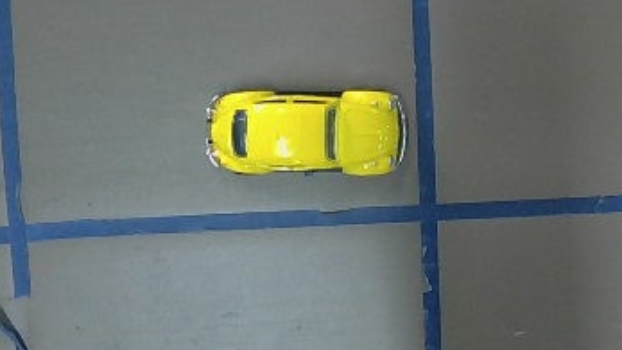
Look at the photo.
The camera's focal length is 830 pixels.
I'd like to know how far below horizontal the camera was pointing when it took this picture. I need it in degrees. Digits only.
82

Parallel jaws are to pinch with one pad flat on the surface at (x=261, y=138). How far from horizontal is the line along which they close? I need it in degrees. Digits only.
85

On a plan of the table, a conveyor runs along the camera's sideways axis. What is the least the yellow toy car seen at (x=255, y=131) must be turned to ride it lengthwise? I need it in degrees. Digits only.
0

